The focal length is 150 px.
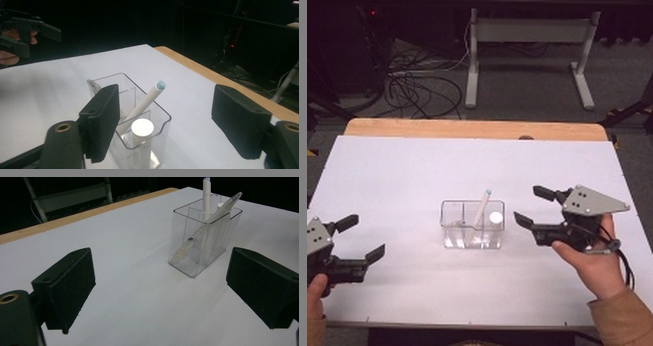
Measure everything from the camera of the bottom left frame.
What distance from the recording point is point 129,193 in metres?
2.735

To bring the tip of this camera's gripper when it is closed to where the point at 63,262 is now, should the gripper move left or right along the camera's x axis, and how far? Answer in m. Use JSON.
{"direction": "left", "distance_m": 0.051}

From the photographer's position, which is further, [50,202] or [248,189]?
[50,202]

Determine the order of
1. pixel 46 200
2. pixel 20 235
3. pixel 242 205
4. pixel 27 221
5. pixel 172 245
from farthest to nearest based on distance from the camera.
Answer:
pixel 27 221 → pixel 46 200 → pixel 242 205 → pixel 20 235 → pixel 172 245

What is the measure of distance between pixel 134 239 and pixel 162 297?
17.2 cm

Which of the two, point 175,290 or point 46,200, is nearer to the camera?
point 175,290

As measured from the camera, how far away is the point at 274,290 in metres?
0.070

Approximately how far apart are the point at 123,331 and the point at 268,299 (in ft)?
0.540

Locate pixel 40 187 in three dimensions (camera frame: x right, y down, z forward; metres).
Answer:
(-1.093, -0.743, 1.514)

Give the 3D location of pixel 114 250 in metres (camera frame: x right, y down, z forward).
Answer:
(-0.074, -0.023, 0.325)

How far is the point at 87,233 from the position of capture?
1.243 feet

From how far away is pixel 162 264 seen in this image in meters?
0.292

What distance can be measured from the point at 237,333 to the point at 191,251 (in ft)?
0.405

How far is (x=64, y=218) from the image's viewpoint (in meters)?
0.485

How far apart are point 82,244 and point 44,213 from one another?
154.1cm

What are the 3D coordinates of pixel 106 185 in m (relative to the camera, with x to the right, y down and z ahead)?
(-0.514, -0.909, 1.808)

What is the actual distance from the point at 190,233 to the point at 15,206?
6.409 feet

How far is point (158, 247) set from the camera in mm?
332

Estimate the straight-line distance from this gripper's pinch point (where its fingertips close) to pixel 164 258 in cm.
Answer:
19.3

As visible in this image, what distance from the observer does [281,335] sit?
18.9cm

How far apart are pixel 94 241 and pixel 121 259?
0.093 metres

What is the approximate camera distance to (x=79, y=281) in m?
0.074

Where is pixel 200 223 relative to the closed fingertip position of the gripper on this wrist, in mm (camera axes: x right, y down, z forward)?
(57, -52, 90)

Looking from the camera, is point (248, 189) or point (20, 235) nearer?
point (20, 235)

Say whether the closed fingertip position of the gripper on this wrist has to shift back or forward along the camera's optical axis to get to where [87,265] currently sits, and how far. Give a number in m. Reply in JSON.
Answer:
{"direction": "back", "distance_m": 0.033}

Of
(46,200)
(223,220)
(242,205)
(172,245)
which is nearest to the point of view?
(223,220)

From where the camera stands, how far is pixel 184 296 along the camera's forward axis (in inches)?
9.18
